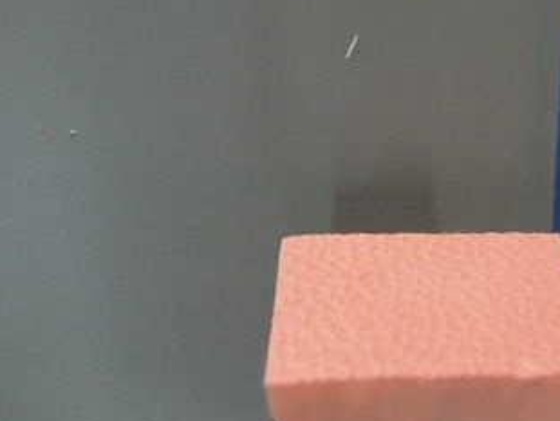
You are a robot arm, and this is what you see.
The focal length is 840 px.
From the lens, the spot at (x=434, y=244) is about seven inches away.
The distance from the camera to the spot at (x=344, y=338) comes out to six inches.
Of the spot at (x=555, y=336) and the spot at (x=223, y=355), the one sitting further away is the spot at (x=223, y=355).
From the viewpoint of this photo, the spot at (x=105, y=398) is nine inches away.
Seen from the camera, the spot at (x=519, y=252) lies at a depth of seven inches.
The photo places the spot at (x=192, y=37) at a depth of eight inches.
